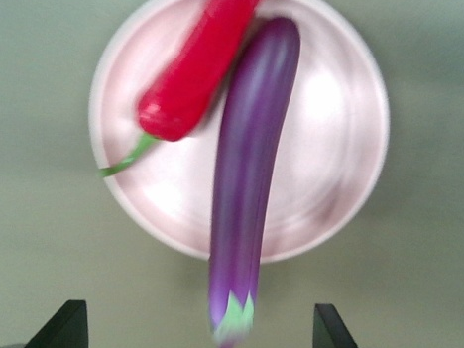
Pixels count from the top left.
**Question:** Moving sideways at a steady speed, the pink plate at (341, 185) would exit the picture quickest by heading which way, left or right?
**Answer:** Right

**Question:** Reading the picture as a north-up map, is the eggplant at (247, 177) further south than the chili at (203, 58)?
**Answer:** Yes

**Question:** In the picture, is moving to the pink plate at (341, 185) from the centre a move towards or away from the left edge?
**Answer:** Away from

